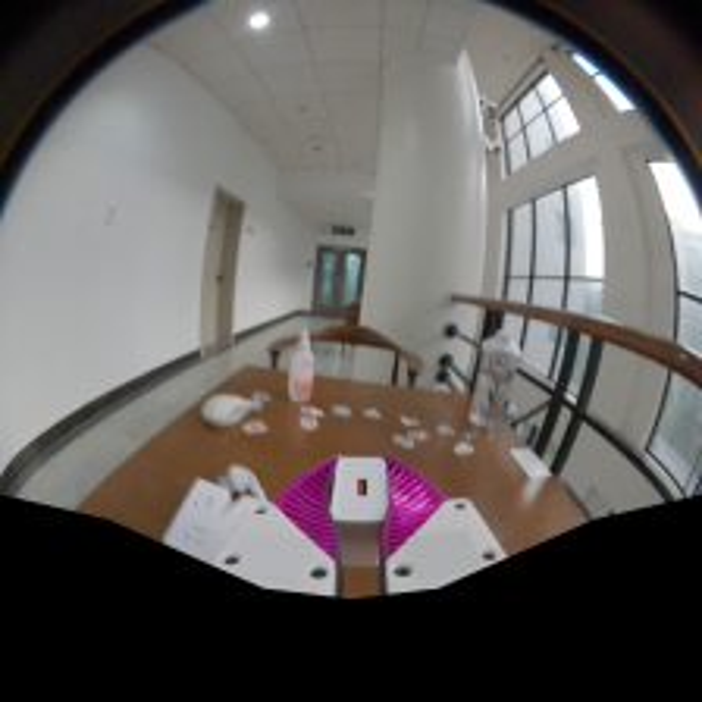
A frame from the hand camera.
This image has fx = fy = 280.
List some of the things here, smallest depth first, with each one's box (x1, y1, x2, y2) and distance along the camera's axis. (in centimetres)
1. white cable: [229, 464, 266, 501], 28.0 cm
2. white paper card: [511, 448, 552, 479], 39.9 cm
3. white computer mouse: [201, 395, 251, 426], 43.4 cm
4. small sticker: [241, 420, 266, 436], 44.9 cm
5. small sticker: [454, 442, 473, 458], 44.9 cm
6. clear plastic bottle: [470, 329, 520, 429], 48.2 cm
7. small sticker: [301, 417, 320, 432], 49.1 cm
8. clear plastic bottle: [288, 329, 313, 401], 55.6 cm
9. wooden chair: [266, 326, 423, 385], 131.7 cm

